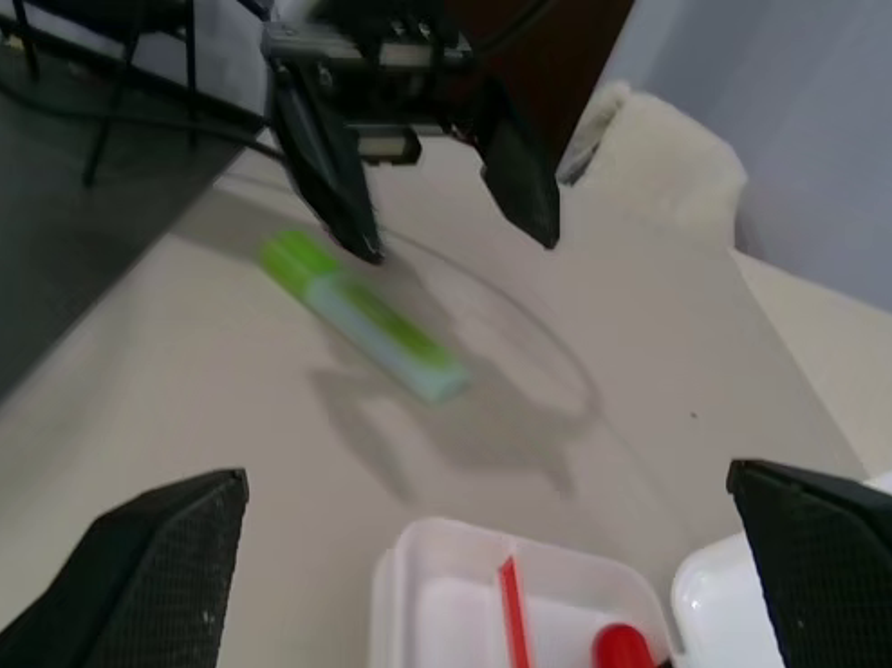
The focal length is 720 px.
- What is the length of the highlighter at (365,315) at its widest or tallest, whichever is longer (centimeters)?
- 11.0cm
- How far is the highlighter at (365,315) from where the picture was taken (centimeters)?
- 30.9cm
